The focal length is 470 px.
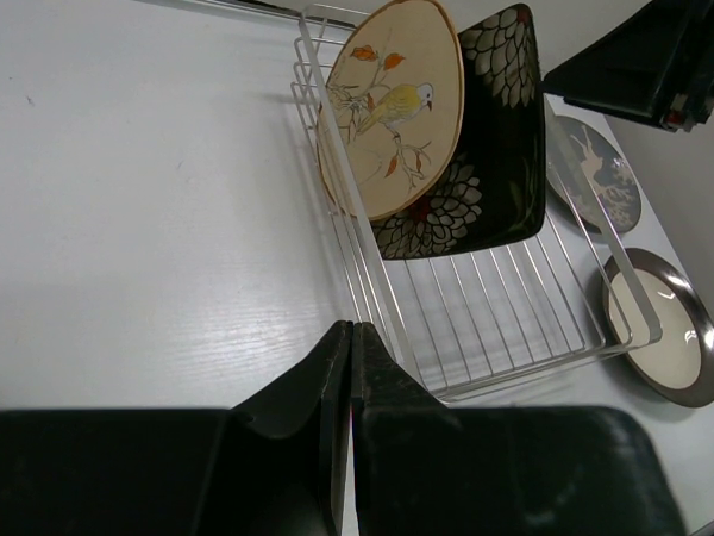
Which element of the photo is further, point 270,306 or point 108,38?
point 108,38

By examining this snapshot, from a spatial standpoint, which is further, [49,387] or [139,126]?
[139,126]

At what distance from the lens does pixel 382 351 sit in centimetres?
11.4

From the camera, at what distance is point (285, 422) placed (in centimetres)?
7.2

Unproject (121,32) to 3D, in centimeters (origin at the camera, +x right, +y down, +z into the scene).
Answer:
(-24.0, -24.0, 48.4)

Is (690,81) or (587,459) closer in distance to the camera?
(587,459)

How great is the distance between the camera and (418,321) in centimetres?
48.2

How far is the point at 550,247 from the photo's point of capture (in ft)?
2.026

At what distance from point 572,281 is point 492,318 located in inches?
6.35

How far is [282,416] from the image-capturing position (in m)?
0.075

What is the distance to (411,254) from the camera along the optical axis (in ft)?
1.425

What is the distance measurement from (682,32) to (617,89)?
43 mm

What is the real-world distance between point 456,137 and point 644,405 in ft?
1.430

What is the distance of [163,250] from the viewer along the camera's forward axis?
1.326ft

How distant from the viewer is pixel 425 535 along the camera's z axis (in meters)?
0.028

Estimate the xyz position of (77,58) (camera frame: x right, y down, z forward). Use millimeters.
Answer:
(-265, -198, 450)

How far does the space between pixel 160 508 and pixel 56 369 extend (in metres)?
0.371
